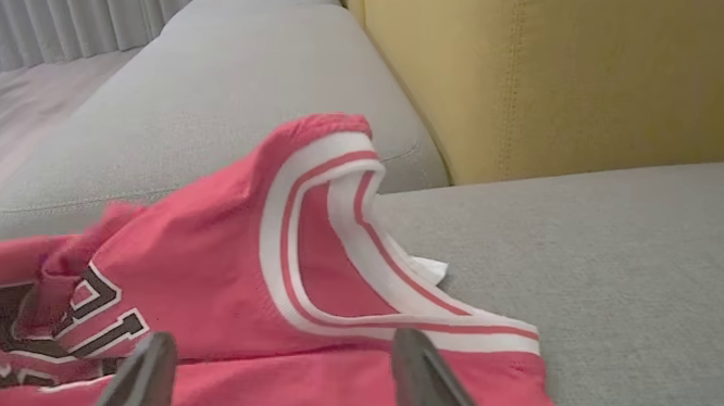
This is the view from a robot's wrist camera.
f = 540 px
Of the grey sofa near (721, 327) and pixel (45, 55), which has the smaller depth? The grey sofa near (721, 327).
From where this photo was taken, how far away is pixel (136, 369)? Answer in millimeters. 88 millimeters.
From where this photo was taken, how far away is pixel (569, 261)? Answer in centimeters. 32 centimeters.
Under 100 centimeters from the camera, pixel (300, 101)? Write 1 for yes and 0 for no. 1
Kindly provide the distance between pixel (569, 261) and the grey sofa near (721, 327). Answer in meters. 0.08 meters.
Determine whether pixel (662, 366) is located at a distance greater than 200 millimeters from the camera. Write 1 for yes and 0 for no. 1
